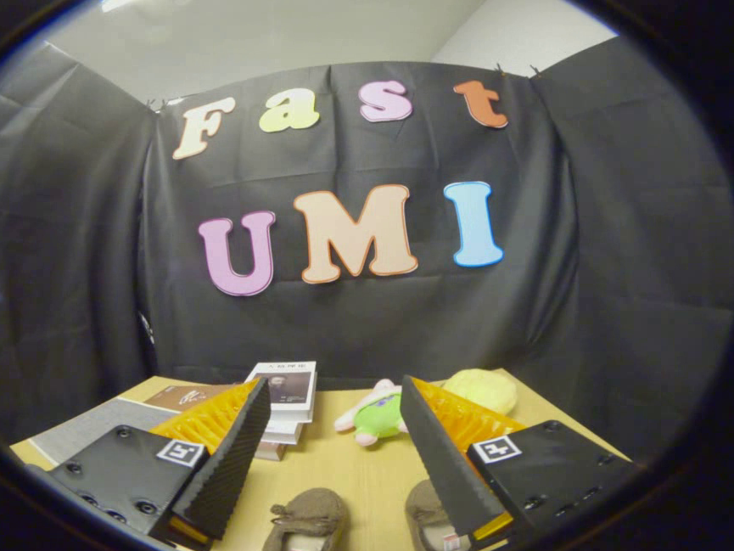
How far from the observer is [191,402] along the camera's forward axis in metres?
0.495

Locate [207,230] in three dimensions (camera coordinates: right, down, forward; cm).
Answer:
(-58.3, -19.1, 89.3)

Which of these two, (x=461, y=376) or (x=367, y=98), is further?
(x=367, y=98)

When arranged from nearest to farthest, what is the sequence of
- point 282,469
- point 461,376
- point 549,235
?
point 282,469 < point 461,376 < point 549,235

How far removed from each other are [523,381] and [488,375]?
46.7 cm

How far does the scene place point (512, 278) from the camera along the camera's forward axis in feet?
2.789

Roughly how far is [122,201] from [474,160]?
136.5 centimetres

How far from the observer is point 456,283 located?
87.8 centimetres

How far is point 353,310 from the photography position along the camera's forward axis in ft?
2.931

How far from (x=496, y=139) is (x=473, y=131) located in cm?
9.7

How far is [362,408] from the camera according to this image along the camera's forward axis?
496 mm

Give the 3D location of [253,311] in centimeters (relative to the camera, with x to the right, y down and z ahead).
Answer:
(-39.2, 14.3, 90.1)

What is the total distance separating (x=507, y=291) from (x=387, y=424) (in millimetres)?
634

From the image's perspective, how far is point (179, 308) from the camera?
89.3cm

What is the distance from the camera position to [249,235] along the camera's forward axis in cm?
89.3

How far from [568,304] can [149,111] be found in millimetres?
2130

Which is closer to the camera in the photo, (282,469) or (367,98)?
(282,469)

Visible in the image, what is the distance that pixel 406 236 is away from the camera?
88.1 cm

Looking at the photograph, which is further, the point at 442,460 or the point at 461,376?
the point at 461,376

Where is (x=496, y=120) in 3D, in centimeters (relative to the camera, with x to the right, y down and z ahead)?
(53.7, -70.0, 86.1)

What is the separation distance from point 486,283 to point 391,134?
2.231 ft

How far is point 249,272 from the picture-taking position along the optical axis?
35.32 inches

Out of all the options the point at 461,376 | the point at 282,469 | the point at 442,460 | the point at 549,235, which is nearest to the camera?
the point at 442,460
